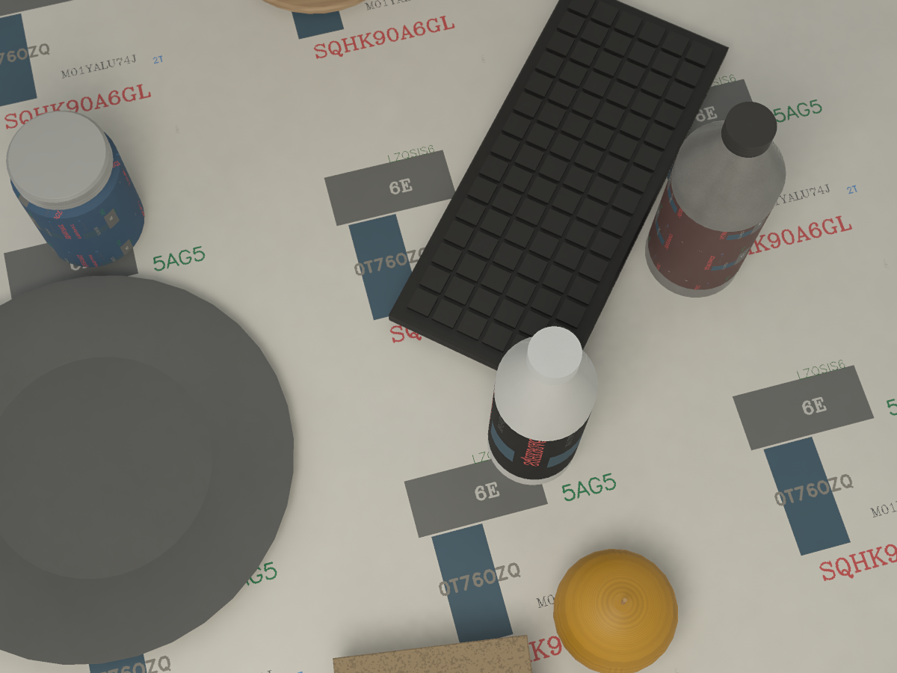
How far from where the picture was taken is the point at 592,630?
0.827m

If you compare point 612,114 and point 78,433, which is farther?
point 612,114

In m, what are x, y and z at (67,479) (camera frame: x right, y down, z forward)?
(-0.253, 0.095, 0.916)

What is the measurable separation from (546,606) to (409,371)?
18.4 centimetres

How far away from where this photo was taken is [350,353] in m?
0.952

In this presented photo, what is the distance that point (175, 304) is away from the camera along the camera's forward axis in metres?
0.948

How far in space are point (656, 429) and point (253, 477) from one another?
0.273 m

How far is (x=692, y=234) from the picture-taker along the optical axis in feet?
2.886

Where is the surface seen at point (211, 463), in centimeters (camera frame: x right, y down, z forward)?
(-15.8, 8.5, 92.1)

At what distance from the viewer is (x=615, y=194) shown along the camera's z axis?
0.980 m

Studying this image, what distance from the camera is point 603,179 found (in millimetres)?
980

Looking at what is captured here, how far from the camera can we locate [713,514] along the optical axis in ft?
3.009

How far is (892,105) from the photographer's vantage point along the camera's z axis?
40.24 inches

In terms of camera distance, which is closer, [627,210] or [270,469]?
[270,469]

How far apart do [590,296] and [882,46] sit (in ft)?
1.020

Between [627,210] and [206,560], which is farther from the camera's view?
[627,210]

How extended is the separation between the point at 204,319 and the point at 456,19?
303 mm
